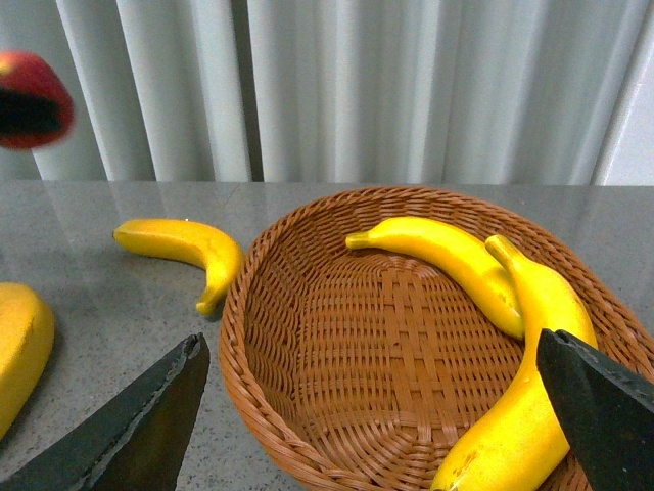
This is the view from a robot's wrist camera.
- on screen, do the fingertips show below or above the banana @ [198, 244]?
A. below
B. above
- A
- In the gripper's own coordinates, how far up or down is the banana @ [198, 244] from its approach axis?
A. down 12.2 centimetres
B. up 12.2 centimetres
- A
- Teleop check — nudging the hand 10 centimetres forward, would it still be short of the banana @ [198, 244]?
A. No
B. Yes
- B
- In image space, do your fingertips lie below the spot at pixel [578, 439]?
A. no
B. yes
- A
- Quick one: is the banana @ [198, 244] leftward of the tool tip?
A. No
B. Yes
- B
